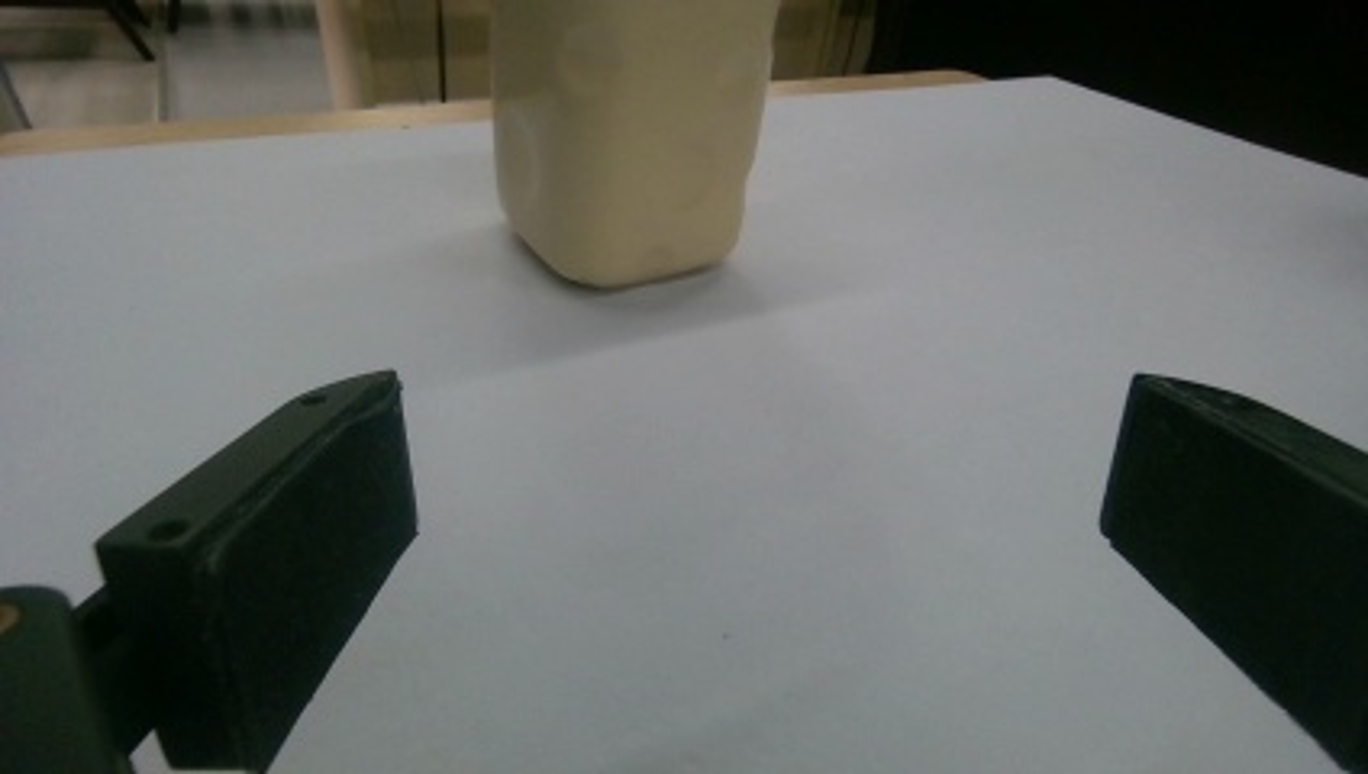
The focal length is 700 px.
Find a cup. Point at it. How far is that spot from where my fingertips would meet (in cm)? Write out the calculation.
Where the fingertips would meet: at (746, 399), depth ~ 11.2 cm
Cup: at (630, 137), depth ~ 23.0 cm
Forward = object depth - fingertip depth = 23.0 - 11.2 = 11.8 cm
Right of the fingertips ~ -2.7 cm
Down from the fingertips ~ -8.4 cm
Distance = sqrt(forward**2 + right**2 + down**2) = sqrt(11.8**2 + (-2.7)**2 + (-8.4)**2) = 14.7 cm
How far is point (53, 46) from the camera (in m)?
2.606
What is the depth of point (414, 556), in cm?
17.0
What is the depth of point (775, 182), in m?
0.384
